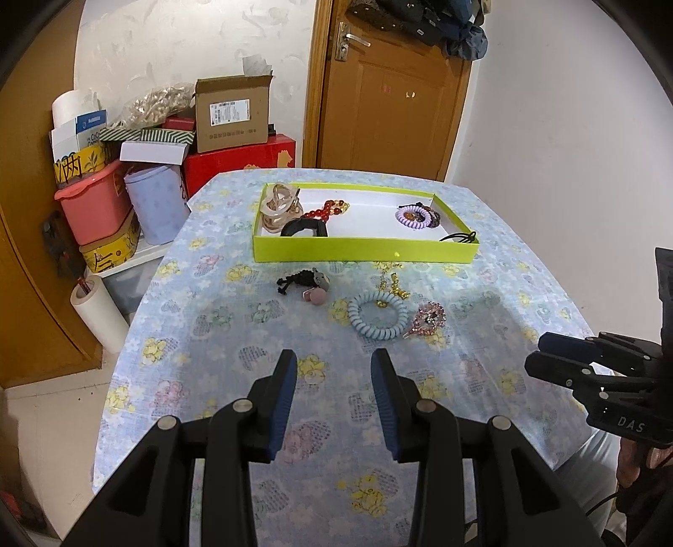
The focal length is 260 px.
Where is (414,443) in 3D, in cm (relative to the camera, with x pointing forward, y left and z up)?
(6.4, -2.4, -4.6)

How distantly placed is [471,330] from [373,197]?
10.15 inches

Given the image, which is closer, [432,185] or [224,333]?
[224,333]

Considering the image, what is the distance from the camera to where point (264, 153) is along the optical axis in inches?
30.59

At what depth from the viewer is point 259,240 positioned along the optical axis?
25.4cm

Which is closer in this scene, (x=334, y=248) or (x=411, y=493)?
(x=411, y=493)

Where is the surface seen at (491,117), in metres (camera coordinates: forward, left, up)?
(1.004, -0.885, 0.958)

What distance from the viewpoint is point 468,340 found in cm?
22.2

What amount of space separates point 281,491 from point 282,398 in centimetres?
9.2

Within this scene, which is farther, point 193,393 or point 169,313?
point 169,313

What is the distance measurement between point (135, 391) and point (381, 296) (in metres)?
0.23

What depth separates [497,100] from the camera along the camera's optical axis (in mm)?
910

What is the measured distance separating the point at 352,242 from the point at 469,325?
14.9 cm

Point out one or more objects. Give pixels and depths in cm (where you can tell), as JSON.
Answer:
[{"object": "lime-green tray", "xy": [366, 249], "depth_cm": 27.8}, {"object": "pink rhinestone clip", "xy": [429, 318], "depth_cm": 23.4}, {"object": "light-blue spiral tie", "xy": [377, 316]}, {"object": "blue flowered cloth", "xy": [210, 303], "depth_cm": 22.4}, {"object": "bear hair tie", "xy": [311, 282]}, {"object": "paper roll", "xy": [99, 312]}]

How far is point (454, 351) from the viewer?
8.33 inches

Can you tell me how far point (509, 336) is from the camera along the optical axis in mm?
228

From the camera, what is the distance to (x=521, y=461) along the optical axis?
4.6cm

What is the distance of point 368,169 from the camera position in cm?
115.7
